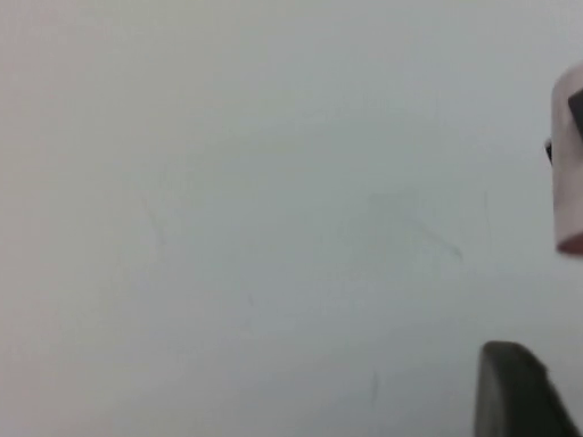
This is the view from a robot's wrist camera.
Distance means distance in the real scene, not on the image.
How much is the distance from the spot at (462, 49) to the spot at (163, 59)?
Answer: 12.9 cm
Can you measure the spot at (476, 7) to the spot at (370, 76)?
Answer: 6.0 cm
How far apart are the spot at (476, 0) and the spot at (352, 19) in real space, point to point?
Answer: 5.9 cm
How far is the spot at (476, 0) from me, looking through this camera?
Answer: 30.2 cm
What depth would a depth sensor at the camera report for the spot at (462, 49)?
Answer: 30.0 cm
